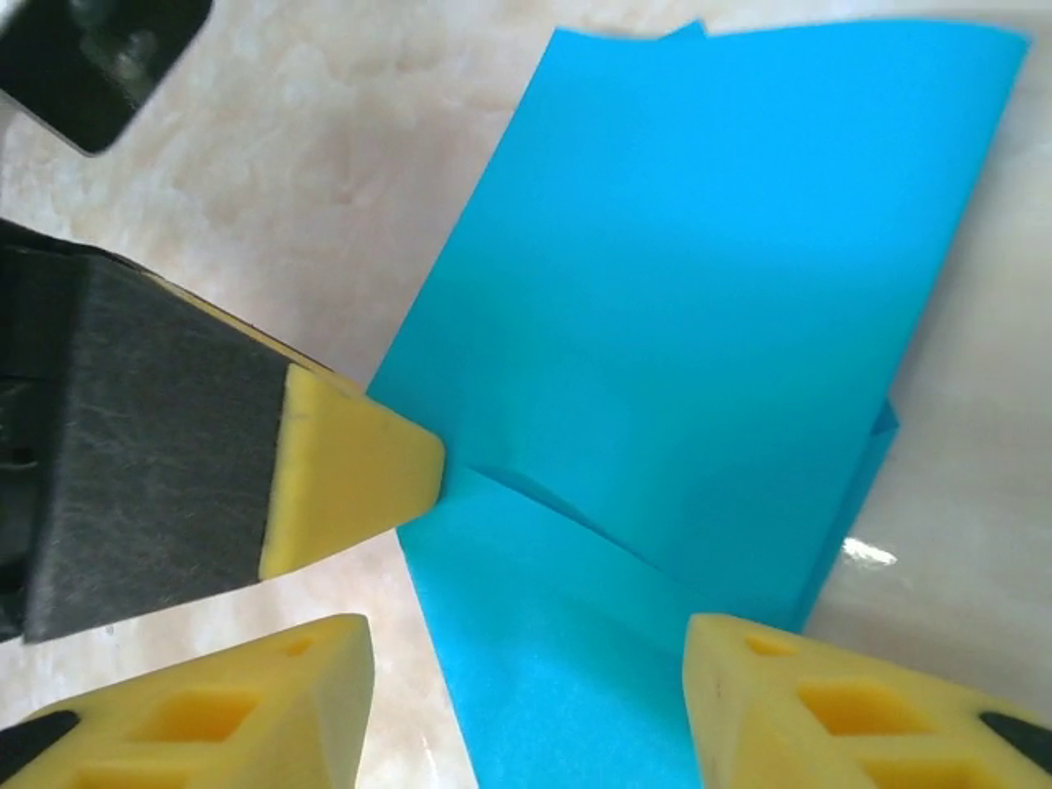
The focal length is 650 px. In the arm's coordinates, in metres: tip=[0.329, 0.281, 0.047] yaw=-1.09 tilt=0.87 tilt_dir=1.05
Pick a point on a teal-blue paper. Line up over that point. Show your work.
Teal-blue paper: pixel (659, 324)
Going straight down, the gripper lands at: (634, 625)
Error right in the picture: about 0.009 m
Error up in the picture: about 0.058 m
Picture right, in the arm's axes = (cos(yaw), sin(yaw)) = (cos(-1.09), sin(-1.09)) = (0.462, -0.887)
Picture up, in the arm's axes = (-sin(yaw), cos(yaw)) = (0.887, 0.462)
Move = error right * picture right + error up * picture up = 0.009 * (0.462, -0.887) + 0.058 * (0.887, 0.462) = (0.056, 0.019) m
New position = tip + move = (0.329, 0.281) + (0.056, 0.019) = (0.385, 0.300) m
Length of the move = sqrt(0.056^2 + 0.019^2) = 0.059 m
Lined up to begin with (within 0.02 m)? 0.059 >= 0.02, so no
